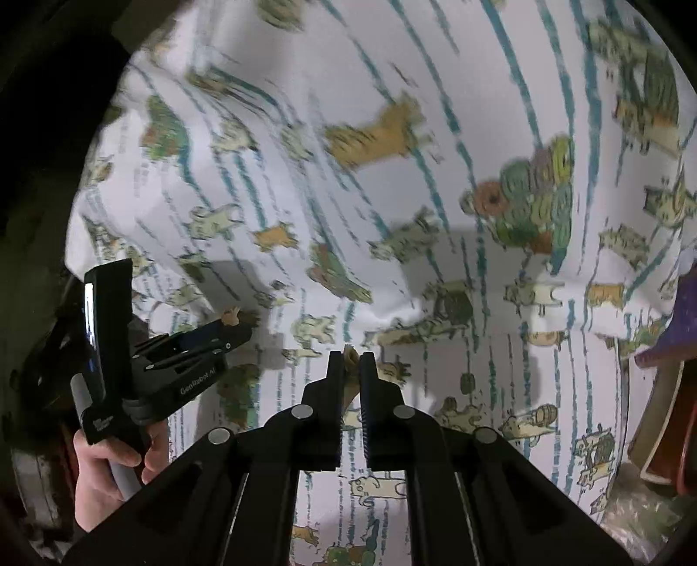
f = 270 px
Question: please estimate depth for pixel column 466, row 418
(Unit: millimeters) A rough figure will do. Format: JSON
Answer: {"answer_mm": 181}

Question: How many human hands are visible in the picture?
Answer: There is one human hand visible.

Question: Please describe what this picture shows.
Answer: A black gripper is positioned over a rumpled white cloth printed with cartoon animals and blue-green stripes, while a hand at the left holds another black gripping device.

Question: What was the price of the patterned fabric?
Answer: The photo cannot show that.

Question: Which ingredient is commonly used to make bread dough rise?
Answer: Yeast.

